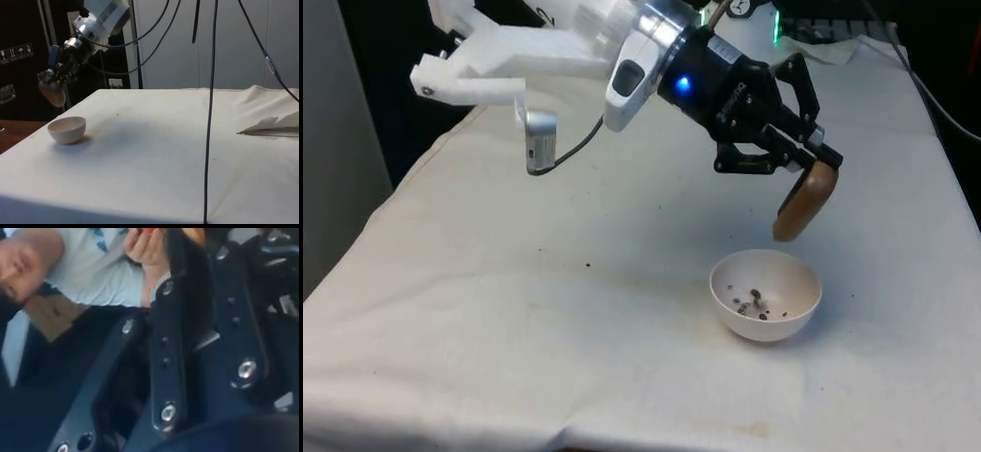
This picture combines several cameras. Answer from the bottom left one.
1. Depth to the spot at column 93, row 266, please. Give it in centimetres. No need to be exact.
About 177 cm.
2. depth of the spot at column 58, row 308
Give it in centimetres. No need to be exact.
About 327 cm.
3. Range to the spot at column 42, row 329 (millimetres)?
About 3254 mm.
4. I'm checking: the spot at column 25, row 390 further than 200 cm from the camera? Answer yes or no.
Yes.
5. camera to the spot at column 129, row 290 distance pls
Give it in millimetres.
About 1743 mm.
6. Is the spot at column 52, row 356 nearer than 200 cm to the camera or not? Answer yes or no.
No.
